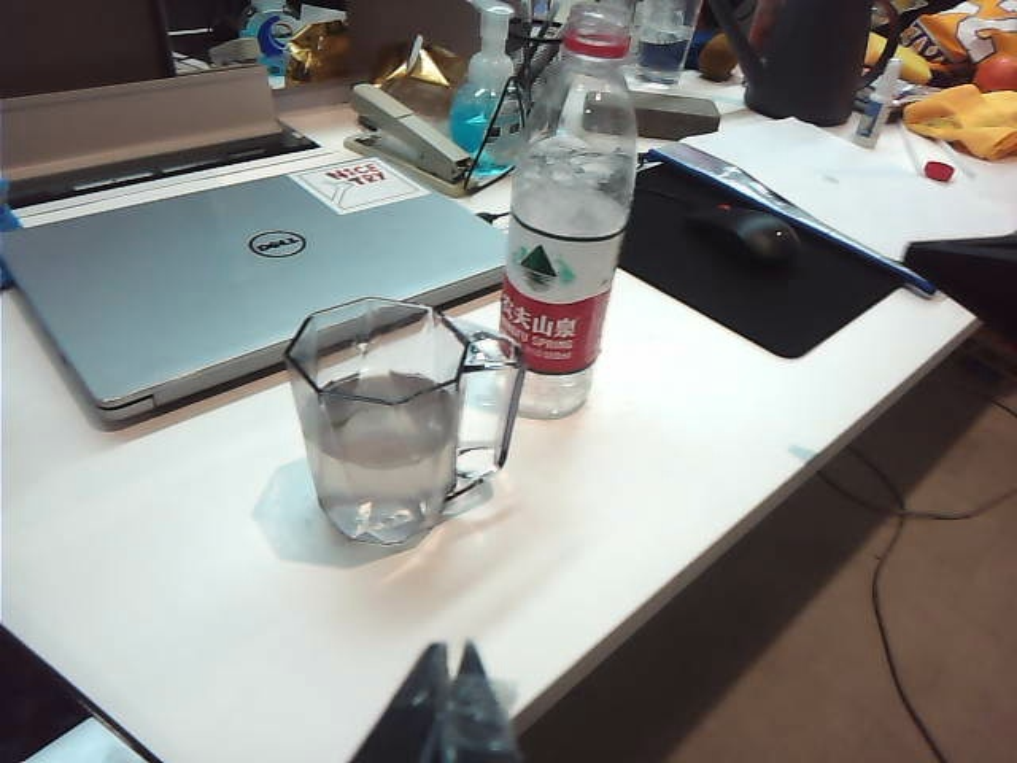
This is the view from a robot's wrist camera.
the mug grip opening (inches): 4
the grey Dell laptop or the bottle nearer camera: bottle
